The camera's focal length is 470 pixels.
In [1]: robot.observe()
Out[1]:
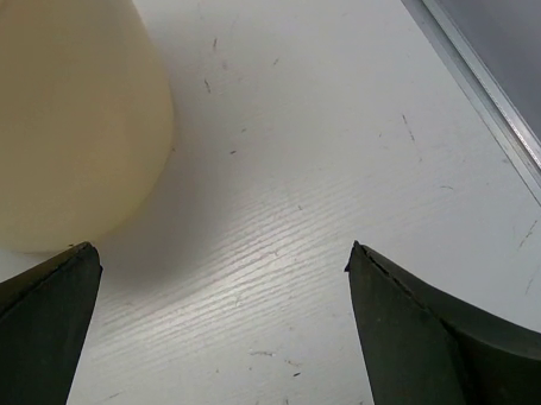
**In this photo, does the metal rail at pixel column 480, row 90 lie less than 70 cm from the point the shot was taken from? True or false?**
True.

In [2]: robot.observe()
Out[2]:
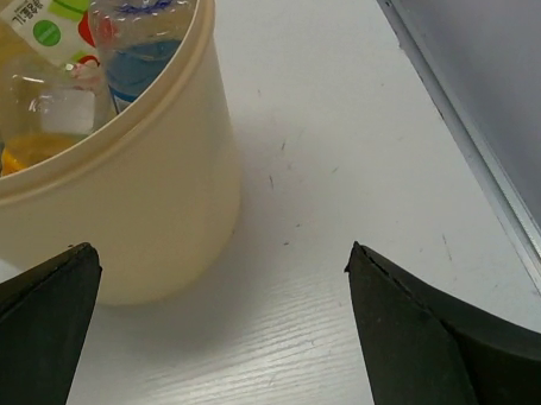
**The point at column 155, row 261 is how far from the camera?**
33.6 cm.

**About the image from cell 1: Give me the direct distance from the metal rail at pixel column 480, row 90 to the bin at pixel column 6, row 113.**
36.2 cm.

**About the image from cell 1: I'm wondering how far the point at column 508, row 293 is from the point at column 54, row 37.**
32.6 cm.

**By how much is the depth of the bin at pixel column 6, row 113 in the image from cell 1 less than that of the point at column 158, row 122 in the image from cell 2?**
3.2 cm.

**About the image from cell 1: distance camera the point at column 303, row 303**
34.6 cm.

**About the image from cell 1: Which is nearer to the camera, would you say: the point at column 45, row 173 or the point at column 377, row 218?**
The point at column 45, row 173.

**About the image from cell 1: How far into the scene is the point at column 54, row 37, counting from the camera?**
19.6 cm.

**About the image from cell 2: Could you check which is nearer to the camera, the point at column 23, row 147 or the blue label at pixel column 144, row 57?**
The blue label at pixel column 144, row 57.

